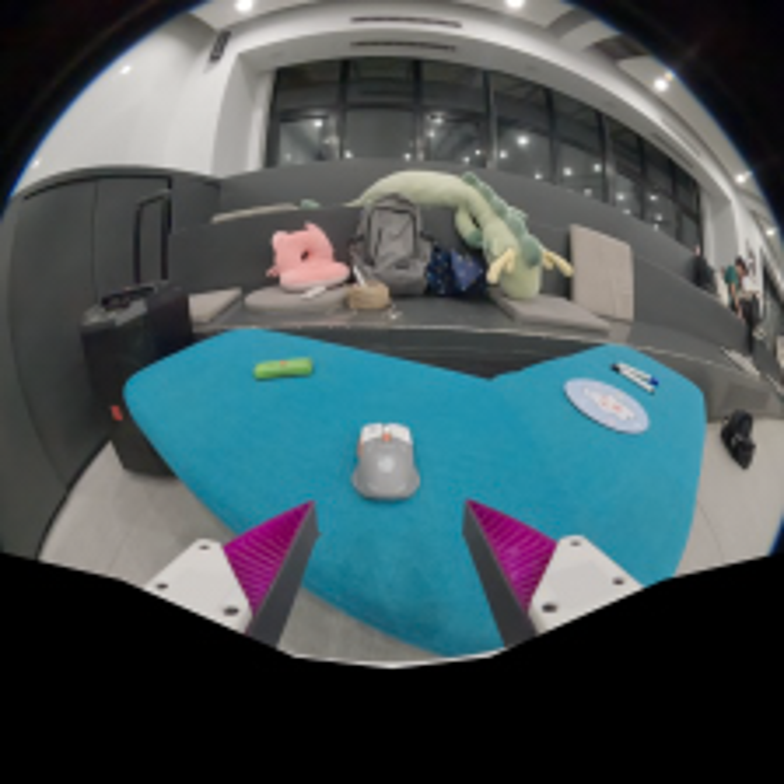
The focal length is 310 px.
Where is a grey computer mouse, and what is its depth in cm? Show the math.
Location: (383, 460)
Edge pixels: (358, 462), (414, 462)
Span in pixels = 414 - 358 = 56 px
Actual span ~ 5.9 cm
Distance = focal length * actual span / span in pixels = 310 * 5.9 / 56 = 32.7 cm
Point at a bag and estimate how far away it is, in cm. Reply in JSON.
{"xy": [397, 246], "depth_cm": 113.8}
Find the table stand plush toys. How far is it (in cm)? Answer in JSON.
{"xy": [309, 253], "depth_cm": 120.0}
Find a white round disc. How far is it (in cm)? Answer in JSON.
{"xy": [607, 404], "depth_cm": 48.4}
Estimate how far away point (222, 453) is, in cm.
35.4
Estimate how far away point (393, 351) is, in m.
0.888
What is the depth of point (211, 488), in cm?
30.3
